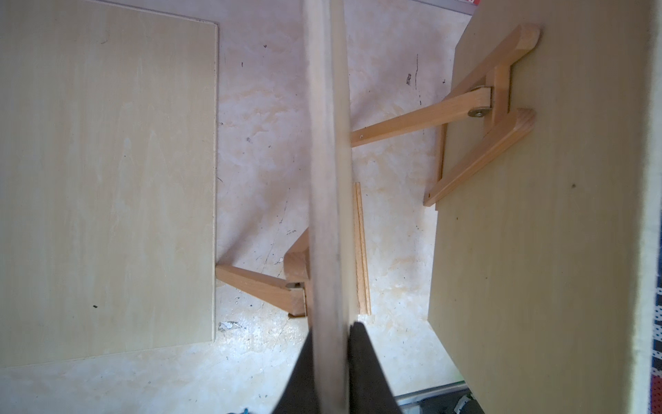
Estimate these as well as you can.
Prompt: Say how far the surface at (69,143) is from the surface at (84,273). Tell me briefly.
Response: roughly 16.1 cm

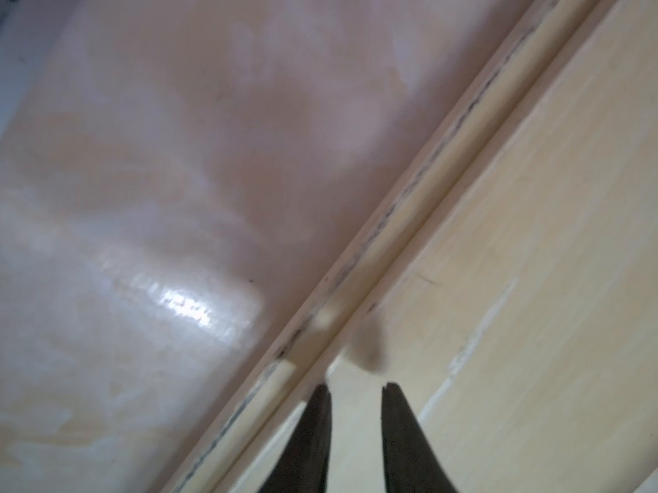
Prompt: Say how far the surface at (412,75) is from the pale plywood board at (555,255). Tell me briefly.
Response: roughly 9.0 cm

